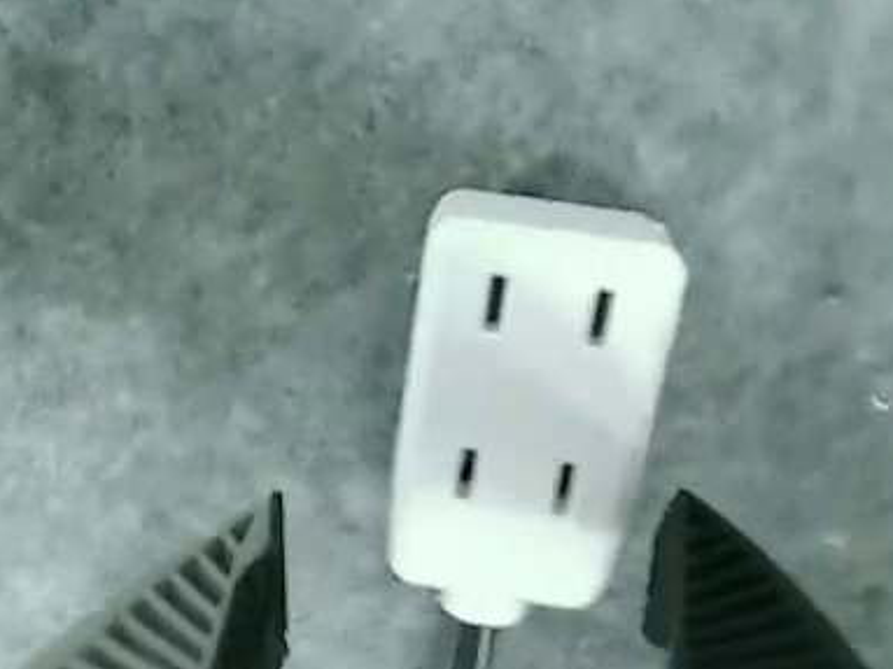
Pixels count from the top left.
the white rectangular outlet block width estimate: 0.03 m
physical length of the white rectangular outlet block: 0.05 m
the white rectangular outlet block camera distance: 0.12 m
